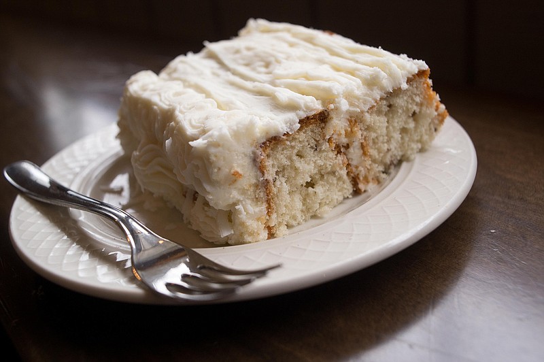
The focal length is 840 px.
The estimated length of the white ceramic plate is 6.4in.
